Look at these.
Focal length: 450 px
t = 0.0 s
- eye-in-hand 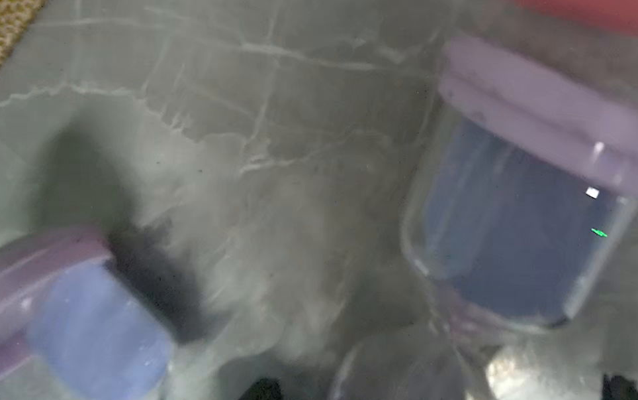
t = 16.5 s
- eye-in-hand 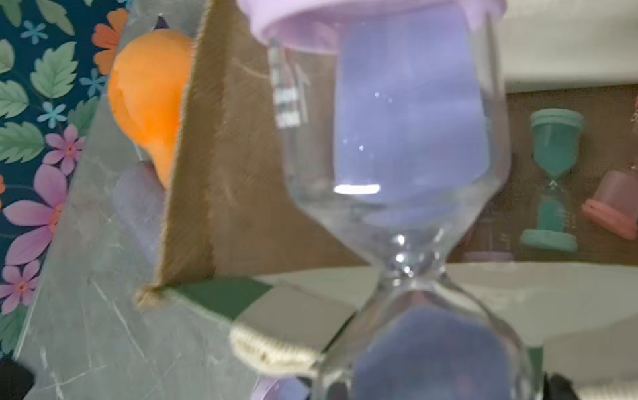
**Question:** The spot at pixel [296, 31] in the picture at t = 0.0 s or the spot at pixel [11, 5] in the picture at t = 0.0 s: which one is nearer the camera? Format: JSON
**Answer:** {"value": "spot at pixel [296, 31] in the picture at t = 0.0 s"}

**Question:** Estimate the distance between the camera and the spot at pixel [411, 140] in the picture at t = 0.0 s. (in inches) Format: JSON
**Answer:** {"value_in": 4.0}

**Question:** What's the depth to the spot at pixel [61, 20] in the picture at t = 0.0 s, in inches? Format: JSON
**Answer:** {"value_in": 5.1}

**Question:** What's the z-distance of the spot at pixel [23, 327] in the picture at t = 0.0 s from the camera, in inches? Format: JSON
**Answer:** {"value_in": 5.1}

